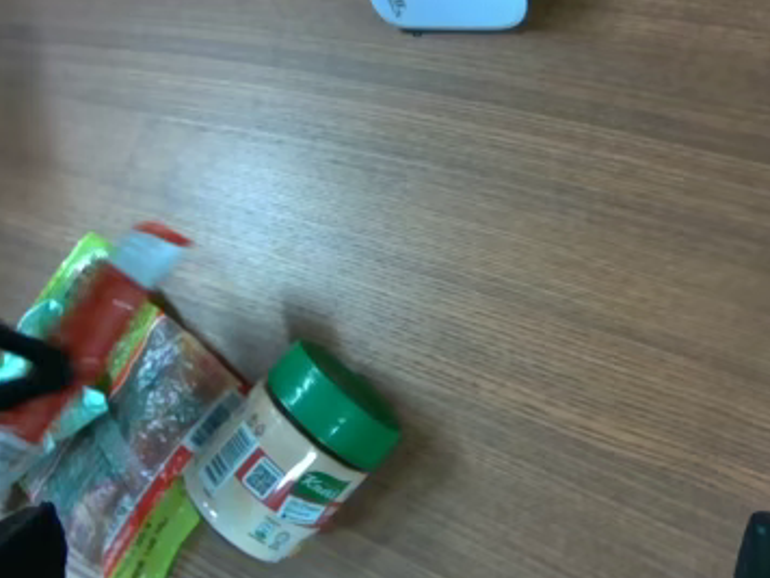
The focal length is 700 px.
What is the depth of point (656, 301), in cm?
32.9
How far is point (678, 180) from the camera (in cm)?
34.1
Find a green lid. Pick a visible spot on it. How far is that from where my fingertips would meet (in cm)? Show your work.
Where the fingertips would meet: at (398, 546), depth ≈ 9.5 cm
Green lid: at (336, 408), depth ≈ 29.7 cm
Forward = object depth − fingertip depth = 29.7 − 9.5 = 20.2 cm
Right of the fingertips ≈ -2.7 cm
Down from the fingertips ≈ 1.6 cm
Total distance = √(forward² + right² + down²) = √(20.2² + (-2.7)² + 1.6²) = 20.4 cm
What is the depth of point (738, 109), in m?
0.342
